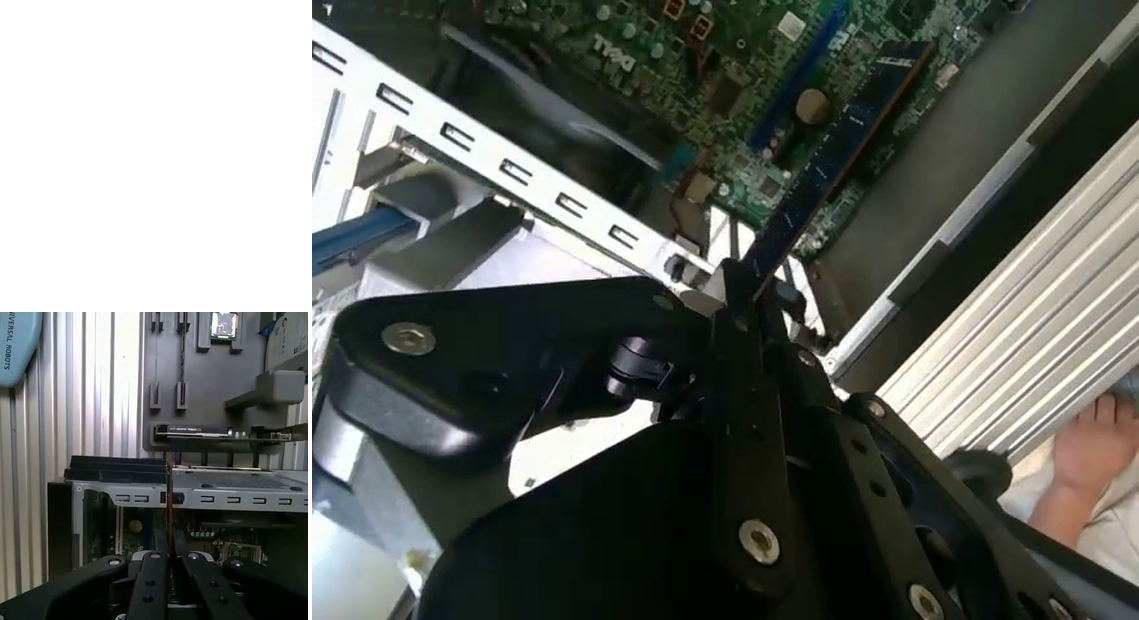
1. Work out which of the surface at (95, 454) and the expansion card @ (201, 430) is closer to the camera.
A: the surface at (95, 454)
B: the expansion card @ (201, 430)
B
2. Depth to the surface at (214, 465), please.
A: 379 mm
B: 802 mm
A
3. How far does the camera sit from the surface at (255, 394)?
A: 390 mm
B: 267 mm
B
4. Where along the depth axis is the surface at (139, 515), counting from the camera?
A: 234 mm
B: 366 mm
B
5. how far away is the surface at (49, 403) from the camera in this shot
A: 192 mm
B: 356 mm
B
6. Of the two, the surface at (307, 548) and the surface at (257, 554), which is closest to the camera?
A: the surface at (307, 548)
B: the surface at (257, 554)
A
